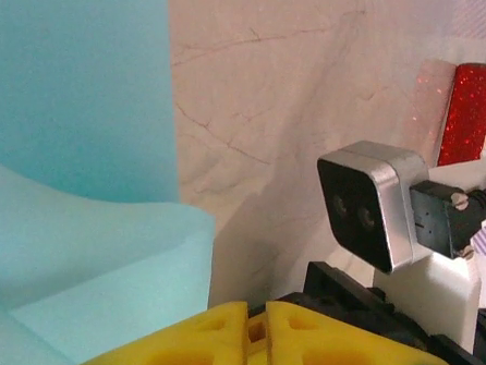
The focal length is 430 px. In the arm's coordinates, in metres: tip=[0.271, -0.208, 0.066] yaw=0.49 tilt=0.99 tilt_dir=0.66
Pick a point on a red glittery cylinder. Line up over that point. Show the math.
Red glittery cylinder: at (466, 112)
Where the gripper would land: (129, 269)
Error right in the image ≈ 0.411 m
Error up in the image ≈ -0.024 m (measured in the arm's xy plane; from this camera angle, the point appears above the landing spot)
Image right, in the arm's axes = (cos(yaw), sin(yaw)) = (cos(0.49), sin(0.49)) = (0.882, 0.471)
Image up, in the arm's axes = (-sin(yaw), cos(yaw)) = (-0.471, 0.882)
Move = error right * image right + error up * image up = 0.411 * (0.882, 0.471) + (-0.024) * (-0.471, 0.882) = (0.374, 0.172) m
Target = tip + move = (0.271, -0.208) + (0.374, 0.172) = (0.645, -0.036) m
Distance to move = sqrt(0.374^2 + 0.172^2) = 0.412 m
Already lined up (within 0.02 m)? 0.412 >= 0.02, so no
